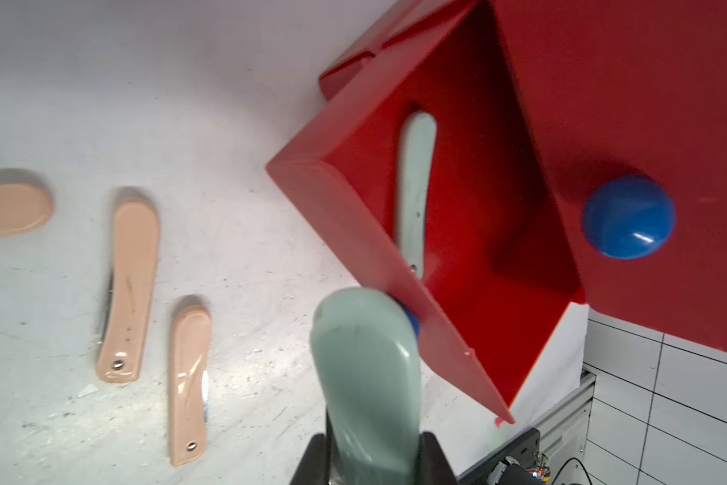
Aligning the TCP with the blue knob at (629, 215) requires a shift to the right.
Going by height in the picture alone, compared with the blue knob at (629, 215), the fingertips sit lower.
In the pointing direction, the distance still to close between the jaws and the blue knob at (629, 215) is 6 cm.
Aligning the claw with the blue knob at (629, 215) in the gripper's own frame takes 10 cm to the right and 4 cm up.
